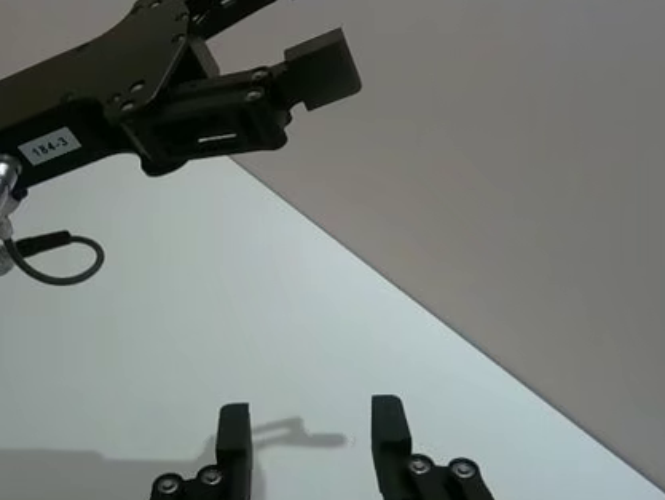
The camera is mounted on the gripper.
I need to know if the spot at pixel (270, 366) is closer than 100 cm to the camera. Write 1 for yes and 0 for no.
1

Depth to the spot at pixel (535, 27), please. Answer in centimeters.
It's roughly 41.9 cm from the lens.

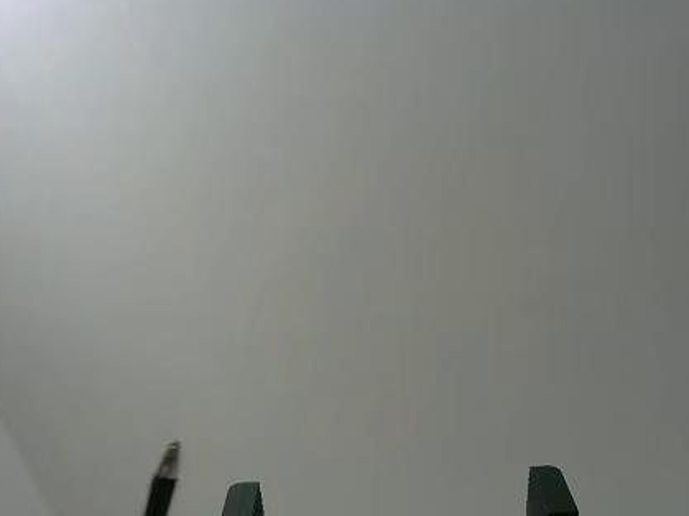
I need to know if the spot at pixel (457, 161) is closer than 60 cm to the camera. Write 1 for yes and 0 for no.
1

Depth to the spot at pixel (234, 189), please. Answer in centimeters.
It's roughly 48.3 cm from the lens.

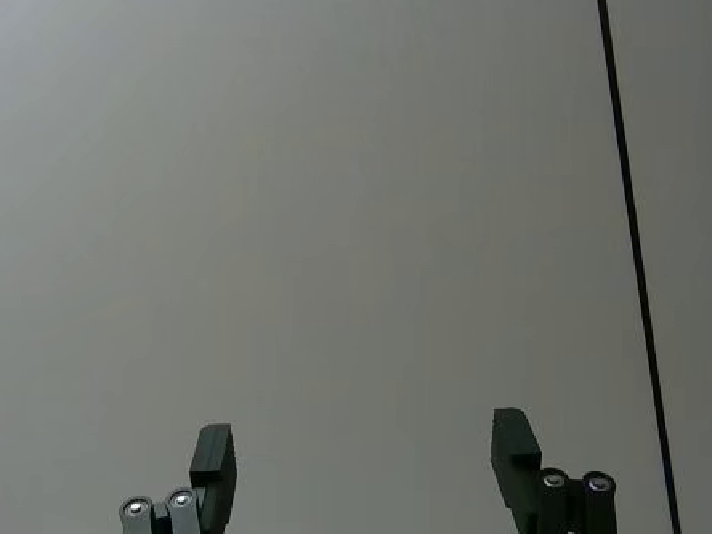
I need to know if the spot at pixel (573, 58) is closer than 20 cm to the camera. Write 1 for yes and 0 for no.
0

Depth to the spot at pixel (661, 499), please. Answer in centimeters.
It's roughly 34.7 cm from the lens.

